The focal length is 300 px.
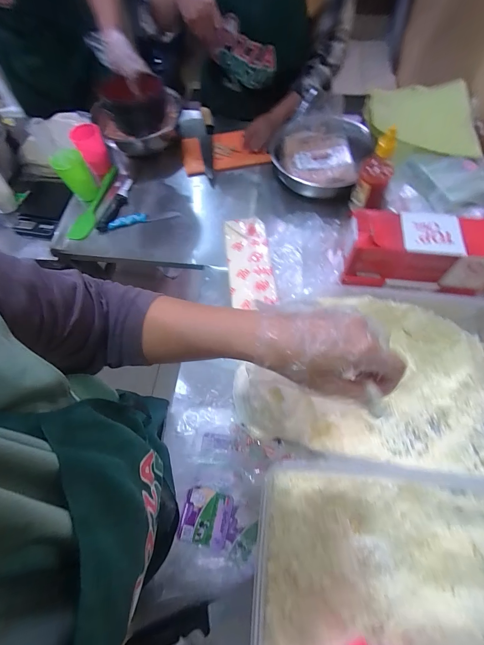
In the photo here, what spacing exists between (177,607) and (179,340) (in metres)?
0.43

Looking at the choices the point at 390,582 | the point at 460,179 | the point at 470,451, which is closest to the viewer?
the point at 390,582

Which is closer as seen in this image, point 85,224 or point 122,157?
point 85,224

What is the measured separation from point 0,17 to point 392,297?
3.979ft

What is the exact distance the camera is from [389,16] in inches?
59.35

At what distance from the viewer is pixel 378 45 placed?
4.820ft

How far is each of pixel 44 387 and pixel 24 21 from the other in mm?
1120

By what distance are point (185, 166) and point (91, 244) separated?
13.96 inches

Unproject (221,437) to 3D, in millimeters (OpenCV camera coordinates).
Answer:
(-37, 209, 545)

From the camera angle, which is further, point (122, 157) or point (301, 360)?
point (122, 157)

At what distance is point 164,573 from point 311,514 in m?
0.25

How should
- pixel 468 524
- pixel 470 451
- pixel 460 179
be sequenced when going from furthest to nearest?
1. pixel 460 179
2. pixel 470 451
3. pixel 468 524

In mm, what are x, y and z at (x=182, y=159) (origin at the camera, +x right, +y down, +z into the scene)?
(-178, -483, 893)

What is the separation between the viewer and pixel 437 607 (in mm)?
374

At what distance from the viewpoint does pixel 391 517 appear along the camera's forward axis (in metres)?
0.40

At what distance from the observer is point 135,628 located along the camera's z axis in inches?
17.42

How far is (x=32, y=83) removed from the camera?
3.161 ft

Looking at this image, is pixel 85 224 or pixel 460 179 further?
pixel 85 224

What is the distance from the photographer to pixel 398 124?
0.83m

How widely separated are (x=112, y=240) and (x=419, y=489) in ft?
2.62

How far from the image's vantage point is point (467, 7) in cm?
125.3

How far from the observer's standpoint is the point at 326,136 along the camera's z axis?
78.8cm

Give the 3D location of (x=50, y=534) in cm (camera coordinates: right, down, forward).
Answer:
(-10.9, 12.1, 17.3)
